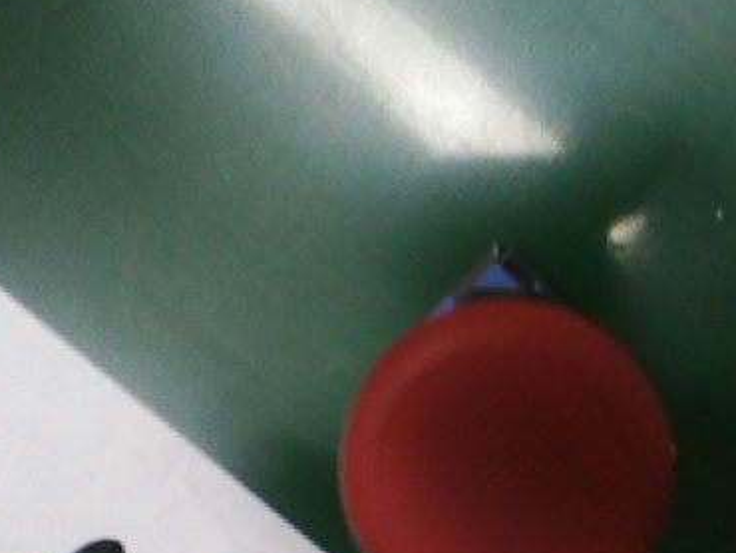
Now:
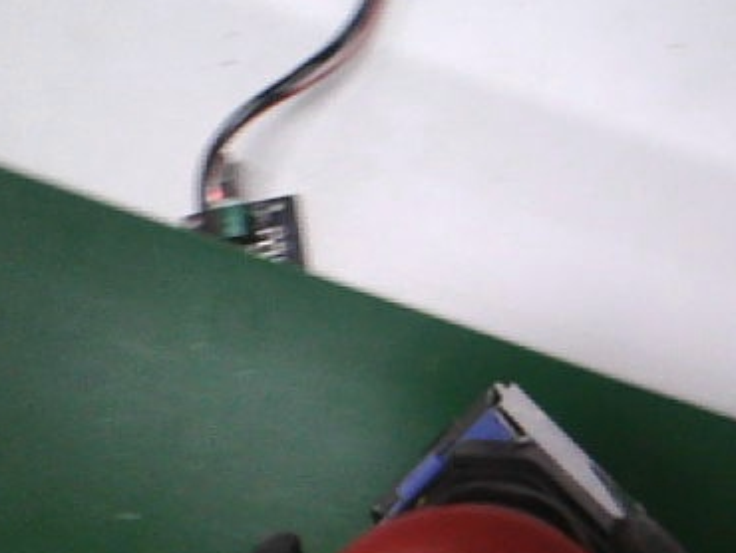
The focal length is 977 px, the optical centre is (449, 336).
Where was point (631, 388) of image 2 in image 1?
out of view
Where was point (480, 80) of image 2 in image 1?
out of view
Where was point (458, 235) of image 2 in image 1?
out of view
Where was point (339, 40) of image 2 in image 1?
out of view
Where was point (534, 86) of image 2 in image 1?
out of view
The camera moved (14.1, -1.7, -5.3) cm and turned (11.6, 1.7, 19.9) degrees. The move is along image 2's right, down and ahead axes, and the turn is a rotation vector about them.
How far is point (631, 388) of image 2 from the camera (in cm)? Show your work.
Match in image 1: out of view, so can't triangulate
Depth ≈ 22.6 cm
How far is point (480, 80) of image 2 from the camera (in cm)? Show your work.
Match in image 1: out of view, so can't triangulate
Depth ≈ 30.4 cm
